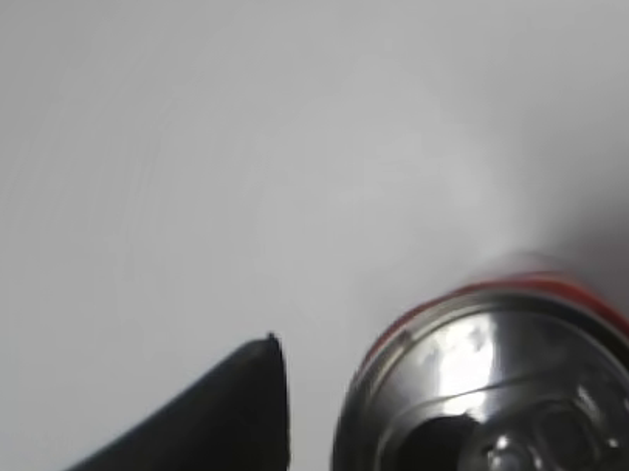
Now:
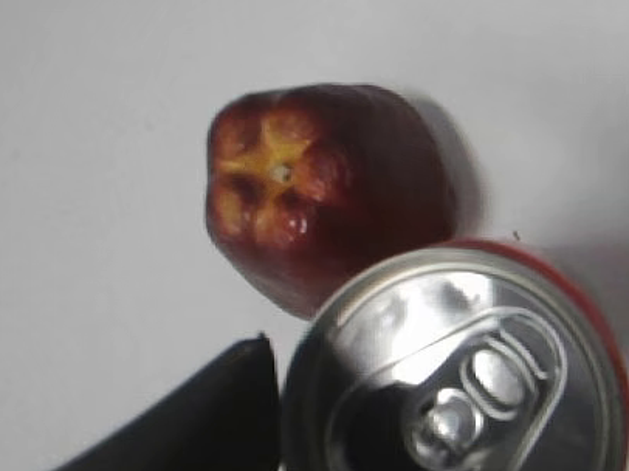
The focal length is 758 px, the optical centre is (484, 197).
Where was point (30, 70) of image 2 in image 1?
out of view
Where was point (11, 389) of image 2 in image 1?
[478, 51]
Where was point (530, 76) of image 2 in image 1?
out of view
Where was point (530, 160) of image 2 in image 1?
out of view
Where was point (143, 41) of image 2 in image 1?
out of view
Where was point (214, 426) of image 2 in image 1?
on the gripper
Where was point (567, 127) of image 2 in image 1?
out of view
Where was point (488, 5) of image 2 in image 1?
out of view
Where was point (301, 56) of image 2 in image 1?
out of view
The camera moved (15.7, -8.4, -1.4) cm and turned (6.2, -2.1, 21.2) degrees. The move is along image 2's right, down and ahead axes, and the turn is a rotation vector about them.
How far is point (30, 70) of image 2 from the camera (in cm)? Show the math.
Same point in image 1: out of view, so can't triangulate
Estimated depth: about 27.5 cm
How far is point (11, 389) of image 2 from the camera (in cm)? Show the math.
Same point in image 1: (478, 51)
Lens distortion: small
With the camera's turn undone = (478, 51) rotated by (-6.2, 2.1, -21.2) degrees = (468, 140)
Disparity in x = 468 - 11 = 457 px
Pixels from centre = 468 - 484 = -16 px
Depth = (focal length * move right - pixels from centre * move ahead) / disparity = (758 * 15.7 - (-16) * (-1.4)) / 457 = (11900.6 - 22.4) / 457 = 11878.2 / 457 = 26.0 cm
